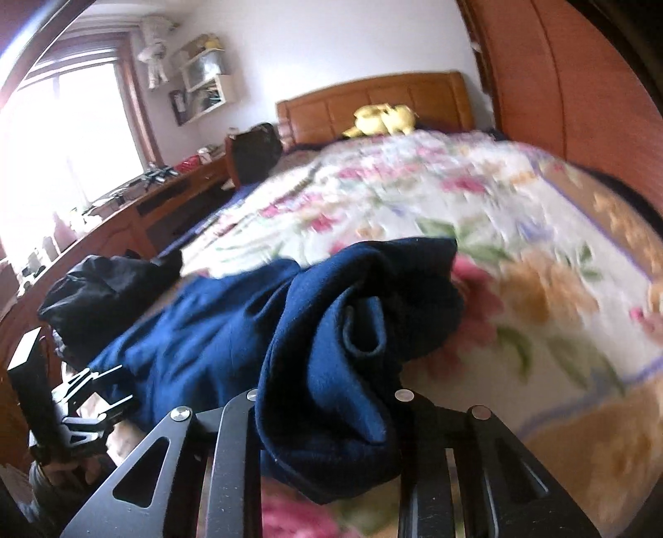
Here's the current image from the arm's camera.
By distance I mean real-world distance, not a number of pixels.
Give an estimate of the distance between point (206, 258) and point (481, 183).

76.2 cm.

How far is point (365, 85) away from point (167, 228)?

167.5 cm.

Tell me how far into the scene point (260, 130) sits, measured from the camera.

164.8 cm.

